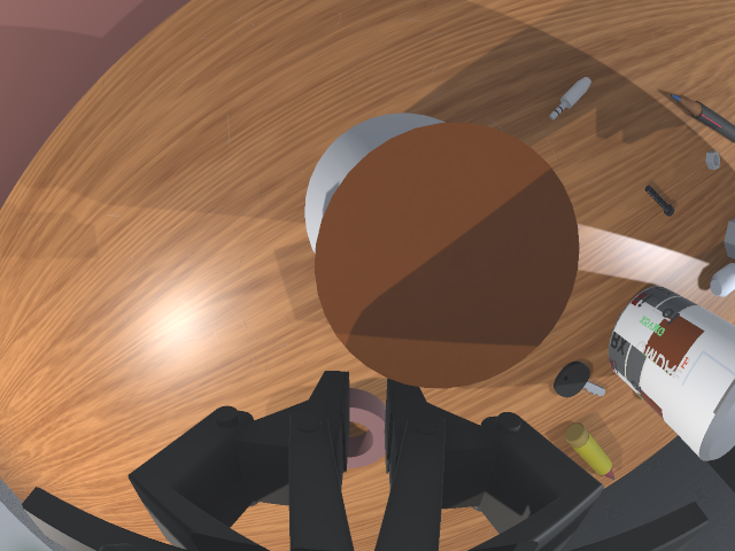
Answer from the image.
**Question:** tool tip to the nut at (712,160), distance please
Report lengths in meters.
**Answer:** around 0.289 m

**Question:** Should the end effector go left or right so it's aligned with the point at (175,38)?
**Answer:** left

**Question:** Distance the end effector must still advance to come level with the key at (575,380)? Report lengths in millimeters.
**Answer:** around 112 mm

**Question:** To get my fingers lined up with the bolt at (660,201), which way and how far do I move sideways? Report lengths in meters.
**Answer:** right by 0.189 m

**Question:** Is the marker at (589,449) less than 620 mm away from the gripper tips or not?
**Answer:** yes

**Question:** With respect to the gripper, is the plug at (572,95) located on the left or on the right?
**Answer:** right

